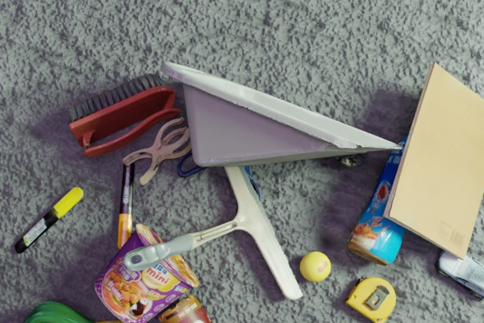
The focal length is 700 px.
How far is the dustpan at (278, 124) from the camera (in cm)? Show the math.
Opposite edges: (160, 69), (399, 148)
Physical size parallel to the image plane: about 30.0 cm
Apparent size = sqrt((399 - 160)^2 + (148 - 69)^2) = 252 px
Distance = focal length * physical size / apparent size = 700 * 30.0 / 252 = 83.3 cm
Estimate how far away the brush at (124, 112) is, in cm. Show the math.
Opposite edges: (73, 136), (174, 91)
Physical size parallel to the image plane: about 14.7 cm
Apparent size = sqrt((174 - 73)^2 + (136 - 91)^2) = 111 px
Distance = focal length * physical size / apparent size = 700 * 14.7 / 111 = 92.7 cm
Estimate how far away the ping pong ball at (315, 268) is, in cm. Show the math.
Opposite edges: (298, 266), (331, 266)
Physical size parallel to the image plane: about 4.3 cm
Apparent size = 331 - 298 = 33 px
Distance = focal length * physical size / apparent size = 700 * 4.3 / 33 = 91.2 cm
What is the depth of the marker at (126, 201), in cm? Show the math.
Opposite edges: (124, 165), (121, 247)
Physical size parallel to the image plane: about 11.2 cm
Apparent size = sqrt((124 - 121)^2 + (247 - 165)^2) = 82 px
Distance = focal length * physical size / apparent size = 700 * 11.2 / 82 = 95.6 cm
